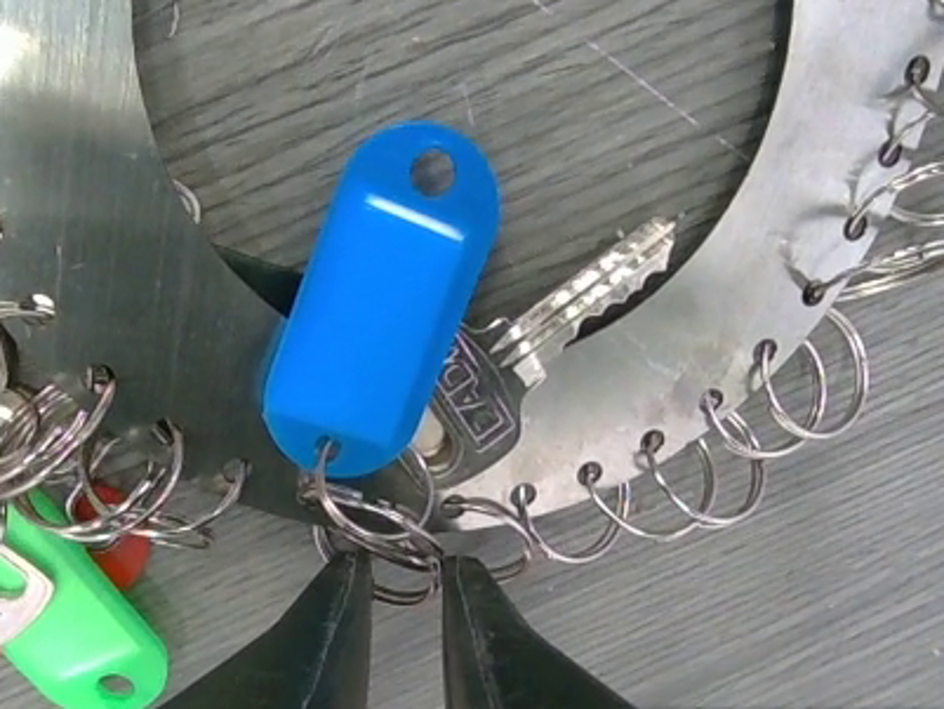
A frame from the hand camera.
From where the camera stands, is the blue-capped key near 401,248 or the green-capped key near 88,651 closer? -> the blue-capped key
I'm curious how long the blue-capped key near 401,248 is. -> 1.9 inches
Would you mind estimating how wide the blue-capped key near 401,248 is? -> 0.8 inches
